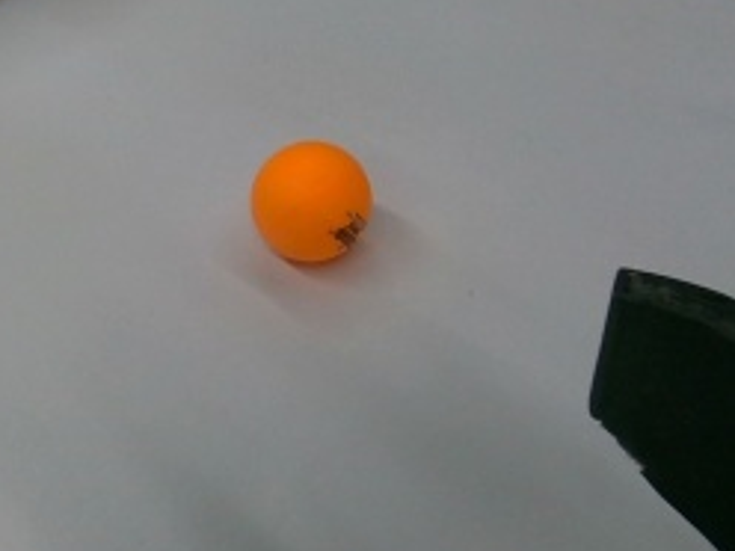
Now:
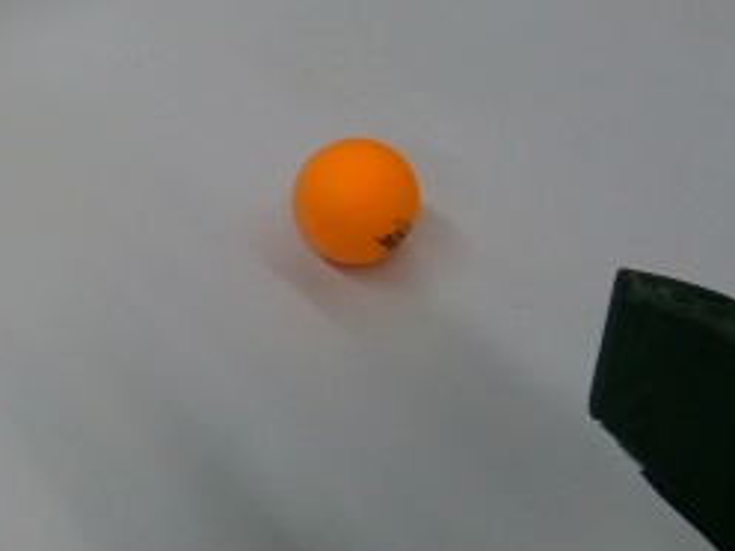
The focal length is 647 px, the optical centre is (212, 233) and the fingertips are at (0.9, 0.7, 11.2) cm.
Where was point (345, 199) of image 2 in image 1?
[298, 197]
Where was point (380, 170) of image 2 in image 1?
[332, 168]
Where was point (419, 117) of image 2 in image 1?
[374, 128]
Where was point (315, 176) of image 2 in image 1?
[270, 177]
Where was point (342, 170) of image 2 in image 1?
[295, 169]
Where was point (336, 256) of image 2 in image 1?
[295, 254]
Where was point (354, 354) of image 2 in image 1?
[316, 347]
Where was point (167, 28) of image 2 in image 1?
[136, 63]
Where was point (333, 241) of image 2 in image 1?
[290, 239]
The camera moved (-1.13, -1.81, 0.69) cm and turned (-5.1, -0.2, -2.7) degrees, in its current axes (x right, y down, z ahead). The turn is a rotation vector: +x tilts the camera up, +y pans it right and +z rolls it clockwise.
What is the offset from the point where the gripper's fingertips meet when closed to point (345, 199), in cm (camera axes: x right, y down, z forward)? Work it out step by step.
Same point in image 1: (298, 197)
Lens distortion: small
Without the rotation = (298, 197) rotated by (5.1, 0.2, 2.7) degrees = (304, 143)
Disparity in y = 143 - 199 = -56 px
Pixels from centre = 143 - 233 = -90 px
Depth = (focal length * move down - pixels from centre * move ahead) / disparity = (647 * (-1.81) - (-90) * 0.69) / (-56) = (-1171.07 - (-62.1)) / (-56) = -1108.97 / (-56) = 19.8 cm
Right of the camera = (x - centre x) * depth / focal length = (345 - 212) * 19.8 / 647 = 4.1 cm
Down from the camera = (y - centre y) * depth / focal length = (199 - 233) * 19.8 / 647 = -1.0 cm
Offset = (right, down, depth) - fingertips = (4.1, -1.0, 19.8) - (0.9, 0.7, 11.2) = (3.2, -1.7, 8.6) cm
Between the fingers? no
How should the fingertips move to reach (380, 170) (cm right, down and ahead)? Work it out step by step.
Same point in image 1: (332, 168)
Lens distortion: small
Without the rotation = (332, 168) rotated by (5.1, 0.2, 2.7) degrees = (340, 115)
Disparity in y = 115 - 170 = -55 px
Pixels from centre = 115 - 233 = -118 px
Depth = (focal length * move down - pixels from centre * move ahead) / disparity = (647 * (-1.81) - (-118) * 0.69) / (-55) = (-1171.07 - (-81.42)) / (-55) = -1089.65 / (-55) = 19.8 cm
Right of the camera = (x - centre x) * depth / focal length = (380 - 212) * 19.8 / 647 = 5.1 cm
Down from the camera = (y - centre y) * depth / focal length = (170 - 233) * 19.8 / 647 = -1.9 cm
Offset = (right, down, depth) - fingertips = (5.1, -1.9, 19.8) - (0.9, 0.7, 11.2) = (4.2, -2.6, 8.6) cm
Between the fingers? no
